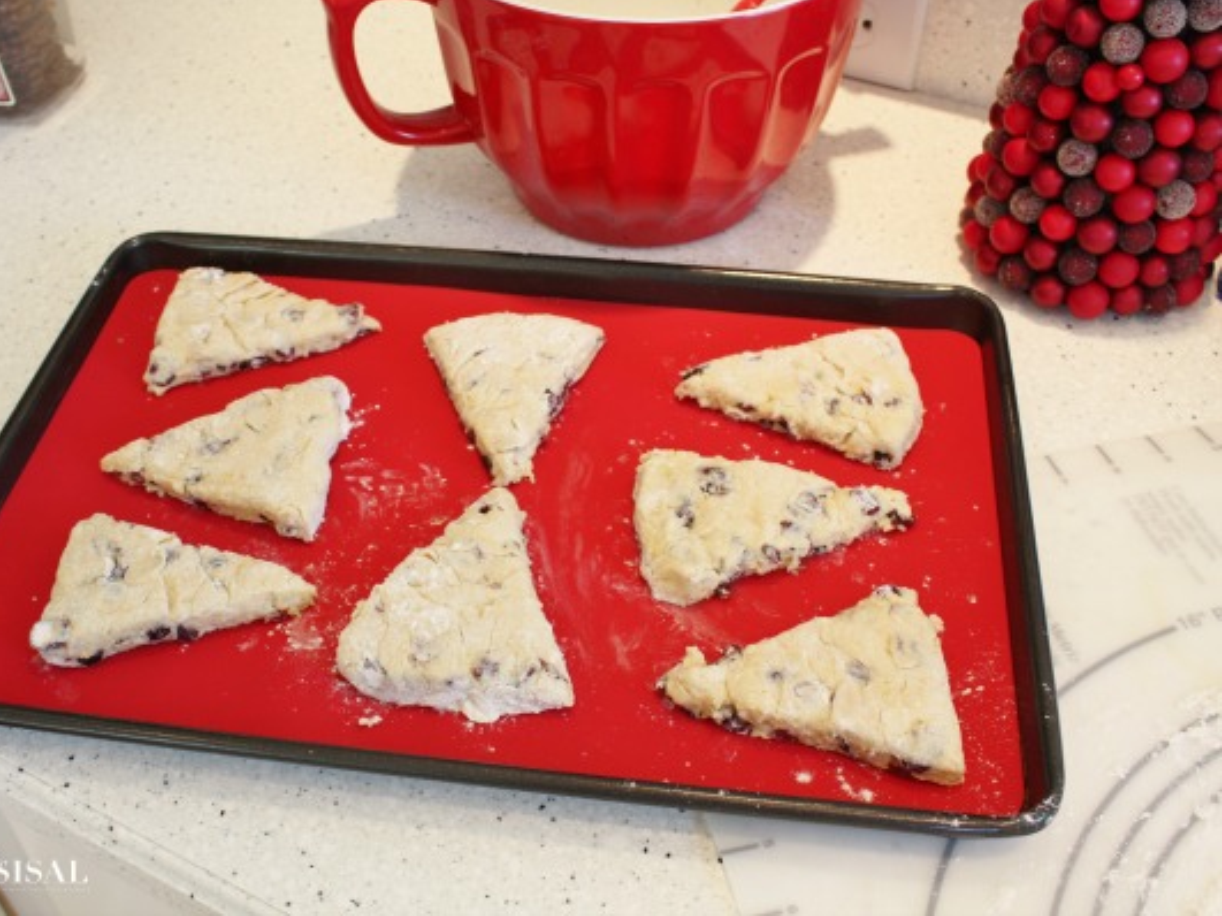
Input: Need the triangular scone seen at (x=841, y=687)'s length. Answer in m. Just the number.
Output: 0.109
